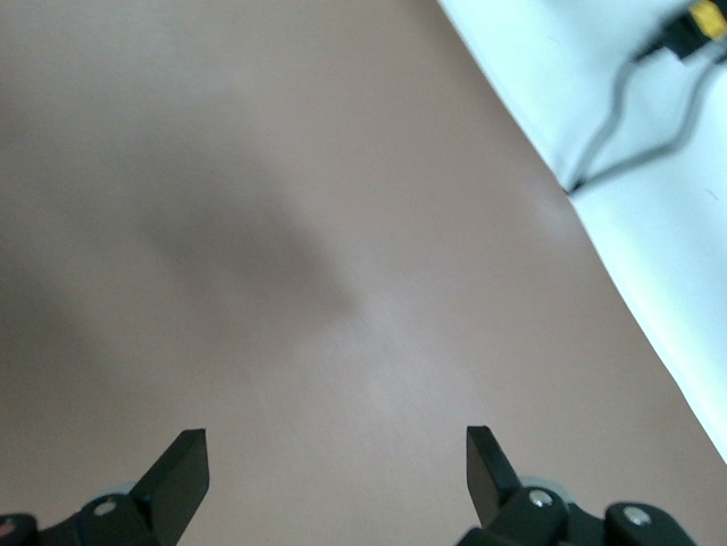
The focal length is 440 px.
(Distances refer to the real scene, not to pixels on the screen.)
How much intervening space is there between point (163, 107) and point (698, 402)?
1.732ft

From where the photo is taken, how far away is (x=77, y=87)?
34.3 cm

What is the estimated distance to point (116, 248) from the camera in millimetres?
345

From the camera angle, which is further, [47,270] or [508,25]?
[508,25]

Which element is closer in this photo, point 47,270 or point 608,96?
point 47,270

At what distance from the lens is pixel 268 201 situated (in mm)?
359

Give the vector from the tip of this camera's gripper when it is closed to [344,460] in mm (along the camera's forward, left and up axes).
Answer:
(199, 7, -94)

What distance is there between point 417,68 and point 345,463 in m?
0.337

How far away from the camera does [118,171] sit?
0.346m

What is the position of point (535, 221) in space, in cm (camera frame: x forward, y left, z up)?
(38.2, -14.7, 4.7)

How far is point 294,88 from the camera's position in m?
0.362

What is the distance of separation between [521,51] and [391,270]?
0.219 meters

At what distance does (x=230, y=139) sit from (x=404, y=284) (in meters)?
0.186

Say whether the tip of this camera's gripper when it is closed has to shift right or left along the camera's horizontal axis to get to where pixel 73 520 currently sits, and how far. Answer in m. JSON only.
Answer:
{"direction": "left", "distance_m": 0.057}

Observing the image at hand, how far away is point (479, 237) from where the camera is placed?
37.7 cm

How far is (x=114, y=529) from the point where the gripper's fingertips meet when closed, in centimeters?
8.2

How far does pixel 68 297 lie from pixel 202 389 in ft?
0.414

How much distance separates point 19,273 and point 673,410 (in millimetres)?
562

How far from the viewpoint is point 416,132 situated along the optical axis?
0.372 metres

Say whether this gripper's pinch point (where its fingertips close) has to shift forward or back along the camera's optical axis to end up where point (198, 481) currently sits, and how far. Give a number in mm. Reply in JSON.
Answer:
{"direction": "back", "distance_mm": 23}

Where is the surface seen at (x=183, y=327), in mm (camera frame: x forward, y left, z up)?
(350, 146, -42)

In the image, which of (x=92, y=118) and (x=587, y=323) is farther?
(x=587, y=323)

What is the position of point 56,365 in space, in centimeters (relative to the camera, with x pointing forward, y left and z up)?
(33.9, 24.1, -7.1)

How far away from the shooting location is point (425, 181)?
0.373 metres

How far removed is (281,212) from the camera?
0.360 metres
